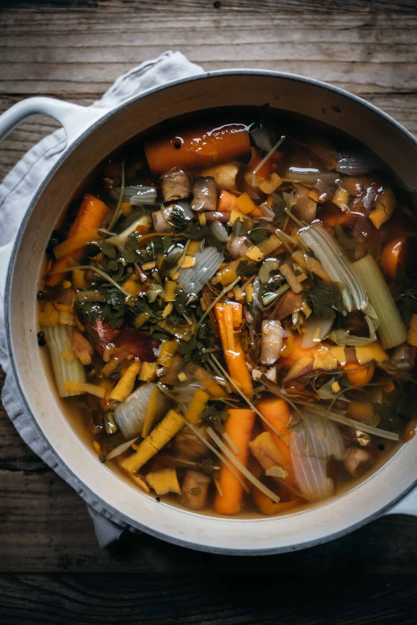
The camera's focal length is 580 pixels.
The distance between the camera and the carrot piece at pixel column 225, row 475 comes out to 0.362m.
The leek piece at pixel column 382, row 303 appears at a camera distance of 0.357m.
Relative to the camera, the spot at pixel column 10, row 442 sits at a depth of 0.400m.
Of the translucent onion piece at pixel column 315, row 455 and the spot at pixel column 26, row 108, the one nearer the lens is the spot at pixel column 26, row 108.
